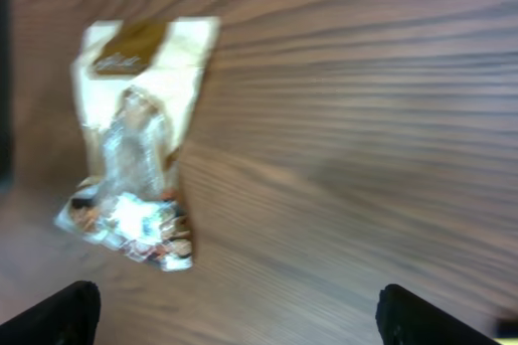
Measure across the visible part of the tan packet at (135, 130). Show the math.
Physical size ≈ 21.4 cm
Edges: (122, 252), (147, 22)
Apparent size = √((147 − 122)² + (252 − 22)²) = 231 px
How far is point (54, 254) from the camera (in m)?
0.425
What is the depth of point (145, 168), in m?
0.278
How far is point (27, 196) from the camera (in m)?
0.439
